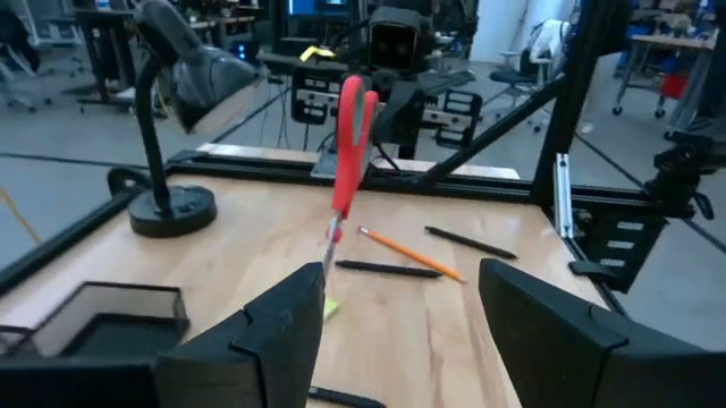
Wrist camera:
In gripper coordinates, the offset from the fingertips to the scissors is 2 centimetres to the left, 4 centimetres up and 16 centimetres forward.
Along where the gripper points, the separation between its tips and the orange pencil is 39 centimetres.
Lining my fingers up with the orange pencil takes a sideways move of 4 centimetres to the right.
